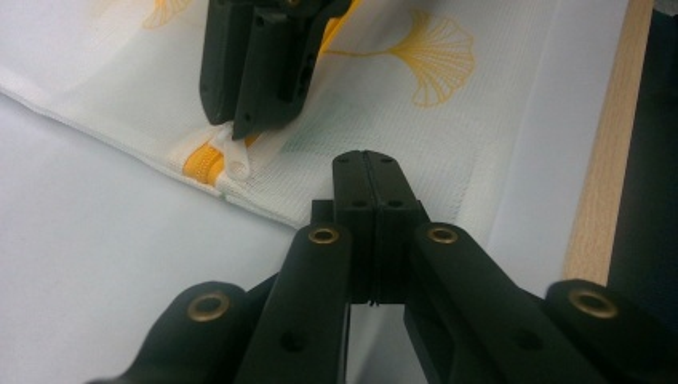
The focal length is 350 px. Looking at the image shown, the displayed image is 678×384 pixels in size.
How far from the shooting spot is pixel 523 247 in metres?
0.109

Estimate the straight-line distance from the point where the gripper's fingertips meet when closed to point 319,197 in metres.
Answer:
0.017

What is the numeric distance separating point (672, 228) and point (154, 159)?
17.8cm

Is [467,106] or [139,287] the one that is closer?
[139,287]

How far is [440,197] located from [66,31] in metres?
0.178

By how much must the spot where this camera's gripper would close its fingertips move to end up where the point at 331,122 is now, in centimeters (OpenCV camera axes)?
(-1.3, -2.8, 2.0)

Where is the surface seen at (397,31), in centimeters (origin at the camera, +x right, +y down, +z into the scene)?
(2.6, -7.1, 15.3)

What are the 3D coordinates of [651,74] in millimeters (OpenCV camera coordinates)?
(131, -49, 145)

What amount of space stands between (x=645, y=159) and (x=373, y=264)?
121mm

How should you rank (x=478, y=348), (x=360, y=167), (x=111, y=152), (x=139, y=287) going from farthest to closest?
1. (x=111, y=152)
2. (x=139, y=287)
3. (x=360, y=167)
4. (x=478, y=348)

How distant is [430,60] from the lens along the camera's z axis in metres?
0.145

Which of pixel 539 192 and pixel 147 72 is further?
pixel 147 72

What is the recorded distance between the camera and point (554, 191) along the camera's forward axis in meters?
0.118

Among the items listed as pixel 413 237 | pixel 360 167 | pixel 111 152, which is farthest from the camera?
pixel 111 152

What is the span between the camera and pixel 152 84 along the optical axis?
142 mm

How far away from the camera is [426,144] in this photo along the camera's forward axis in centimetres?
12.7

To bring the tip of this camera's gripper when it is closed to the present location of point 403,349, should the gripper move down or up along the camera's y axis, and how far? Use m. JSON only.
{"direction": "down", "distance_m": 0.041}

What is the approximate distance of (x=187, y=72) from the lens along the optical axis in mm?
144

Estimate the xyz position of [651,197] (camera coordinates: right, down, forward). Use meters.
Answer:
(0.107, 0.002, 0.118)

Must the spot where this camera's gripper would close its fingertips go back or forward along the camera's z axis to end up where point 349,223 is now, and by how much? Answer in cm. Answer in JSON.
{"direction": "back", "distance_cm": 4.4}

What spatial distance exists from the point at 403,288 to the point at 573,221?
0.076 m

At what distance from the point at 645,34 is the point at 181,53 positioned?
8.10 inches

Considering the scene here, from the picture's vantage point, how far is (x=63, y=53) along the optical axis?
0.489ft

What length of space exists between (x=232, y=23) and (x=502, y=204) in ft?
0.329

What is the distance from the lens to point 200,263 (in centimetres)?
10.8

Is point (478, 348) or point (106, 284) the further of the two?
point (106, 284)

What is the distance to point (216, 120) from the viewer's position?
0.372 feet
